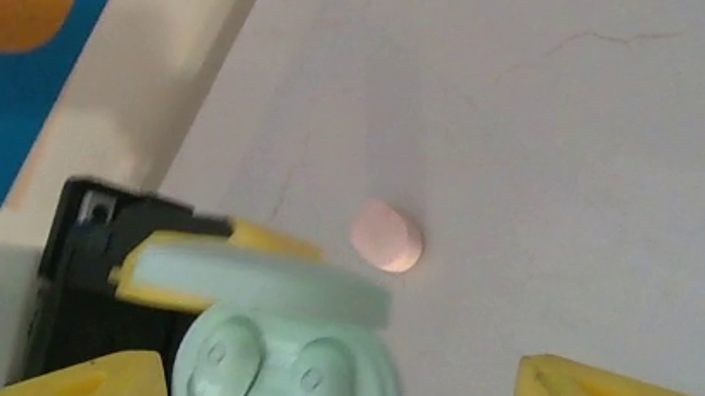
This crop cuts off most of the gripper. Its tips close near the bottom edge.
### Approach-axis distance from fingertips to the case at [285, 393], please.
44 mm

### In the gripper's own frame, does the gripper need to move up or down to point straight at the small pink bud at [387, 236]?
Down

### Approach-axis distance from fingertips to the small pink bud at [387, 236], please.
333 mm

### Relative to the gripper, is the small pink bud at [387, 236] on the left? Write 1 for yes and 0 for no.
0

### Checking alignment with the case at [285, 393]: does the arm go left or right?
Left

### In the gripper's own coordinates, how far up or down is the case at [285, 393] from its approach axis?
Down: 49 mm

